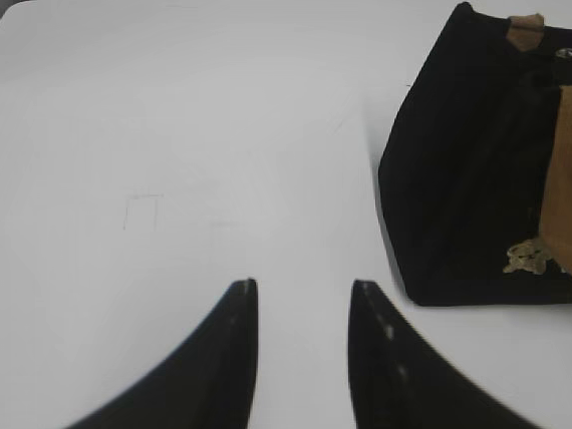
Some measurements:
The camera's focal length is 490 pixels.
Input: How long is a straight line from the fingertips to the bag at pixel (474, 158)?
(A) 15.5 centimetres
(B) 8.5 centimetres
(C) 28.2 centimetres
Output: A
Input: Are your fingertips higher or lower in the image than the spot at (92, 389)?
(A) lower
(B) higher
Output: B
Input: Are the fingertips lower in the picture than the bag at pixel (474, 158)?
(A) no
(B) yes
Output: B
